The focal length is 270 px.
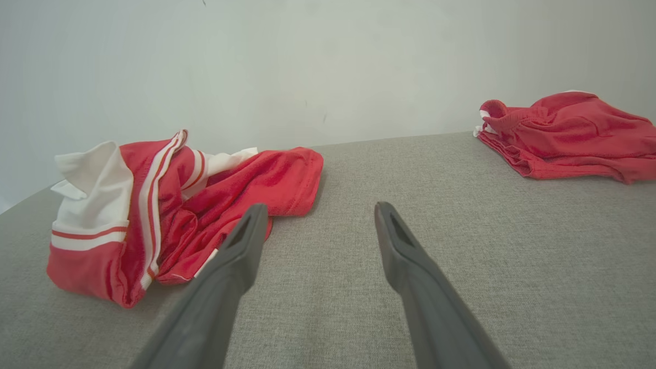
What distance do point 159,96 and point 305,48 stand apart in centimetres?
35.7

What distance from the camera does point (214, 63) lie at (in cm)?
55.3

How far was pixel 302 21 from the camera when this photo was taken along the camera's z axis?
49.5cm

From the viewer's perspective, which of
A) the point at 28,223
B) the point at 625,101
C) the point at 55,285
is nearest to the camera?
the point at 55,285

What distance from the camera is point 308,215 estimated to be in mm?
267

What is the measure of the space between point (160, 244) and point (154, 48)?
1.729ft

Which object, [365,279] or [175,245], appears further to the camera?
[175,245]

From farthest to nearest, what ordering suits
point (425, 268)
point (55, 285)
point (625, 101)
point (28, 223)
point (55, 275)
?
point (625, 101) → point (28, 223) → point (55, 285) → point (55, 275) → point (425, 268)

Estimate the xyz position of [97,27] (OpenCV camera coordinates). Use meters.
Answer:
(-0.485, -0.332, 0.544)

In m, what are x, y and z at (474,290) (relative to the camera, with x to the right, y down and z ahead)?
(0.097, 0.071, 0.178)

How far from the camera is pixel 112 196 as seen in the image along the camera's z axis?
206mm

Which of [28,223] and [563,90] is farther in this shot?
[563,90]

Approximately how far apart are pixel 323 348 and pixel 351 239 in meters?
0.089

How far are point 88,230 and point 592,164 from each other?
454mm

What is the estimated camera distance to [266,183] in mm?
267

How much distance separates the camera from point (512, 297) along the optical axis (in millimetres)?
170

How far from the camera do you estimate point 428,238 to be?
22.0 centimetres

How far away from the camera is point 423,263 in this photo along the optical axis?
79 millimetres

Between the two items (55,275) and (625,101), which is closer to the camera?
(55,275)

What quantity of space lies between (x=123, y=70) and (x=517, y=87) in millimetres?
825

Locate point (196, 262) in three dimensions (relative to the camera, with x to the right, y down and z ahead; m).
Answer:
(-0.102, 0.060, 0.208)

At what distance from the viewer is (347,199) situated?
11.05 inches

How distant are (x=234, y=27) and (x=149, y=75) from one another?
0.231 m
